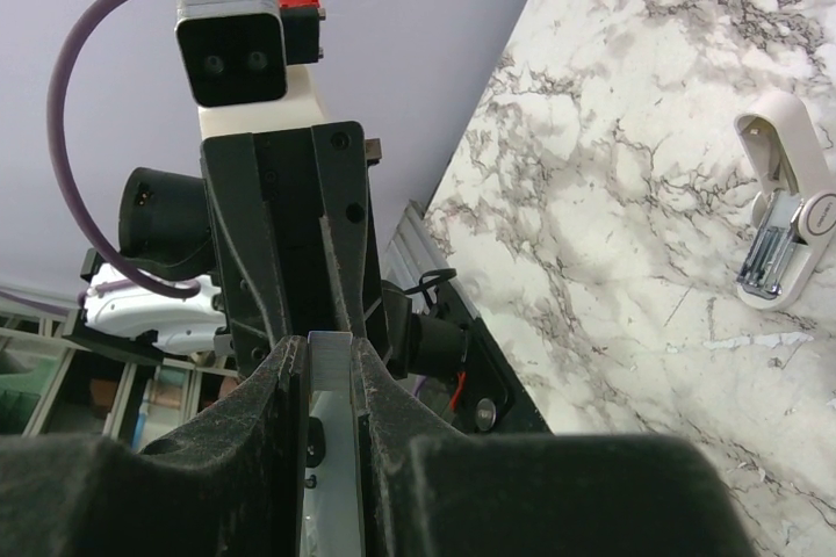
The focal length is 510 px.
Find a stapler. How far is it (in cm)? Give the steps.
Pixel: (780, 209)
Endpoints: (784, 92), (787, 305)
Size in pixels = sqrt((787 - 784)^2 + (305 - 92)^2) = 213 px
True size: about 10.7 cm
Distance = focal length * true size / size in pixels = 510 * 10.7 / 213 = 25.6 cm
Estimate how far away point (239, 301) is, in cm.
21.1
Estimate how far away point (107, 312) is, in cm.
45.0
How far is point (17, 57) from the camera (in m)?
0.58
